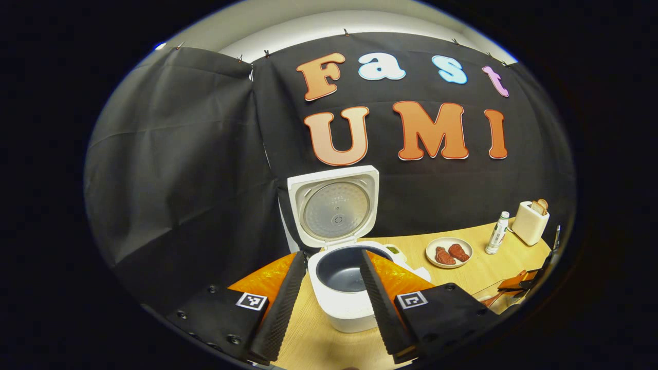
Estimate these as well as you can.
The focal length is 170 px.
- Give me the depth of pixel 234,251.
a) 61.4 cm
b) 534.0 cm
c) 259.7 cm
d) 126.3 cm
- a
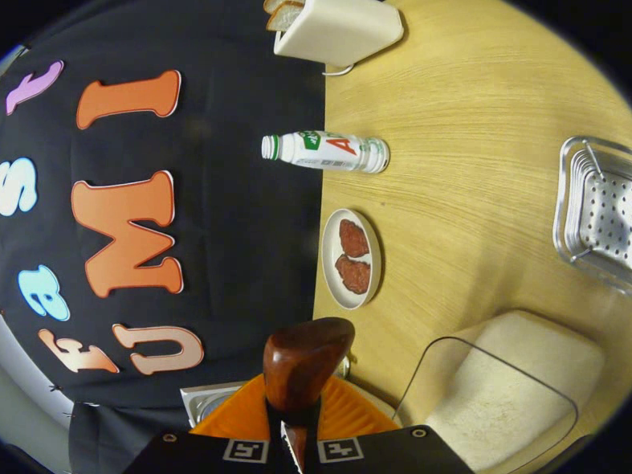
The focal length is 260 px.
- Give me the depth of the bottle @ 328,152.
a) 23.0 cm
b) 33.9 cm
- b
